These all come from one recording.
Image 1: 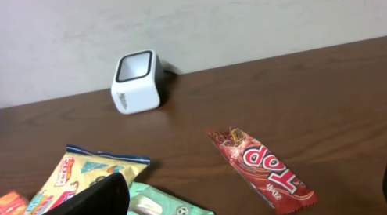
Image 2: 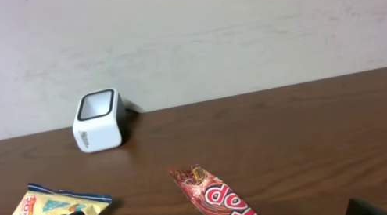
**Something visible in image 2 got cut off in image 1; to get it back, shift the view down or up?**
Up.

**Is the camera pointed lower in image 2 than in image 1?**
No.

